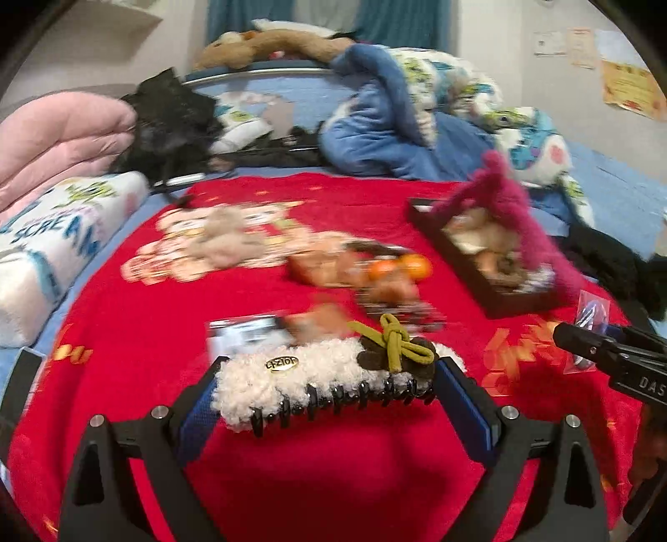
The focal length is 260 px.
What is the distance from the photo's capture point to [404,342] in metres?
0.11

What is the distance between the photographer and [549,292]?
24.4cm

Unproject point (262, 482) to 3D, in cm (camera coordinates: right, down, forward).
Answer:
(-4.4, 12.0, 11.8)

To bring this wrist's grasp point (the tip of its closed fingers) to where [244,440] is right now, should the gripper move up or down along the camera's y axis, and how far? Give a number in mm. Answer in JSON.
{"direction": "down", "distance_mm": 68}

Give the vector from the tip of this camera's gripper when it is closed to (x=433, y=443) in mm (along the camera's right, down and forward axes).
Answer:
(71, 77, 15)

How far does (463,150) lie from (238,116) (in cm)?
101.2

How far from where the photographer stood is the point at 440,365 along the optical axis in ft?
0.33

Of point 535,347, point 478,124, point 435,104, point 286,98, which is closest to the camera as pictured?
point 535,347

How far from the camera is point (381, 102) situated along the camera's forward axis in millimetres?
699

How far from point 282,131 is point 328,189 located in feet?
2.60

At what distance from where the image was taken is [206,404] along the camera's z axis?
0.266 ft

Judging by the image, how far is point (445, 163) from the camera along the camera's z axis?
2.603 feet

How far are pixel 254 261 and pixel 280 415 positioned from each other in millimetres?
254

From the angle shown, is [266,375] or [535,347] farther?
[535,347]

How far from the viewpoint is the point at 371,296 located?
26.6 centimetres

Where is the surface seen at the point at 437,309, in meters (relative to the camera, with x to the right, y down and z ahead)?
(0.117, 0.026, 0.269)

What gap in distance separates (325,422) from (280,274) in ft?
0.61

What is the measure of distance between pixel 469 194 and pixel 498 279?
0.13 metres

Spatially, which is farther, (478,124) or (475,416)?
(478,124)

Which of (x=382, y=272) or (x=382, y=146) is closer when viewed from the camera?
(x=382, y=272)

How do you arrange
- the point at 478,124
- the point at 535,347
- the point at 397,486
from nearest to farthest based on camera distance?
the point at 397,486 → the point at 535,347 → the point at 478,124

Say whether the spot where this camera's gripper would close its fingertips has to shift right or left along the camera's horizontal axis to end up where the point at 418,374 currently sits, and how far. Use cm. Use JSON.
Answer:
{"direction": "right", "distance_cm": 3.9}

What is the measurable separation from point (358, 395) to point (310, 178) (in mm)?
655

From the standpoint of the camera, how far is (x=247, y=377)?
0.10m

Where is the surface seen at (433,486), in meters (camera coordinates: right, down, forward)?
(0.065, 0.130, 0.118)

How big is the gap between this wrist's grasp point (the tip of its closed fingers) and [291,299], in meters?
0.14

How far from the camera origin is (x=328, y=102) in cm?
103.9
